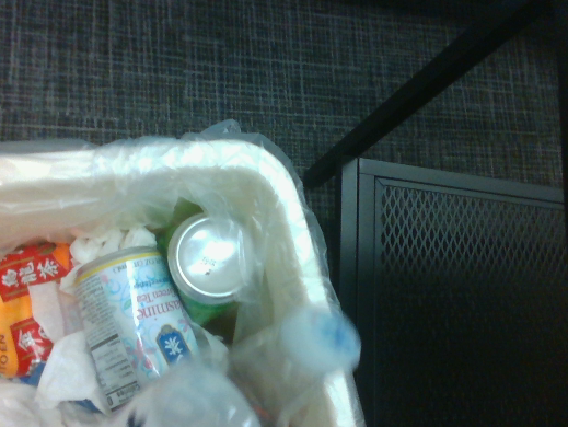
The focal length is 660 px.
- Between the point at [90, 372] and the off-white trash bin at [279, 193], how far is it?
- 6.9 inches
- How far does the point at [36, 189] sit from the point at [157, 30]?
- 20.6 inches
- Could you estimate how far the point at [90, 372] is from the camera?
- 17.2 inches
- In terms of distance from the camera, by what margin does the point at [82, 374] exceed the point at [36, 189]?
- 2.7 inches
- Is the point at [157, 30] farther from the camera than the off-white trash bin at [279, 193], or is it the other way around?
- the point at [157, 30]
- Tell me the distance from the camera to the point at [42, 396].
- 17.4 inches
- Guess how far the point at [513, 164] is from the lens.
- 37.5 inches
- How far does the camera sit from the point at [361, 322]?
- 27.0 inches
